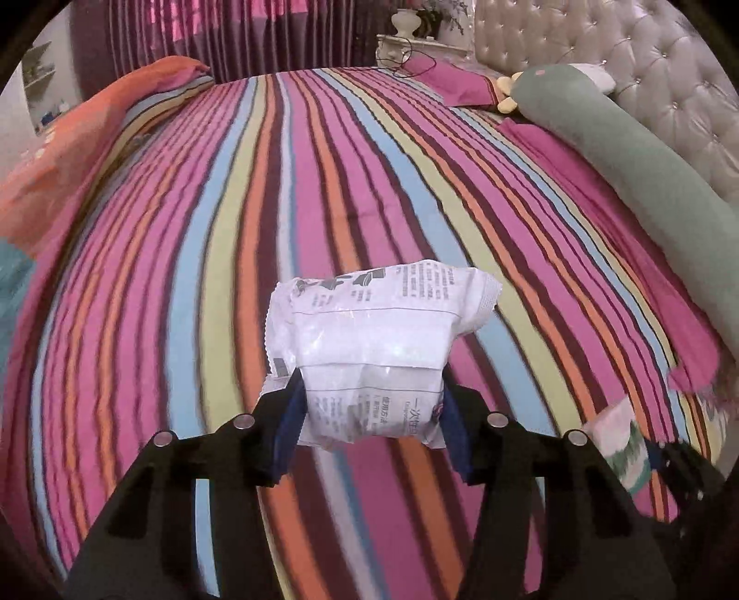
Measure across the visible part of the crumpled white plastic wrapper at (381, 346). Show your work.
Actual span: about 7.0 cm
Endpoints: (381, 267), (382, 436)
Span in pixels = sqrt((382 - 381)^2 + (436 - 267)^2) = 169 px
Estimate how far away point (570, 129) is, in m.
0.370
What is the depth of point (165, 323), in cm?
22.3
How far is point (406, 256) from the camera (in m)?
0.284
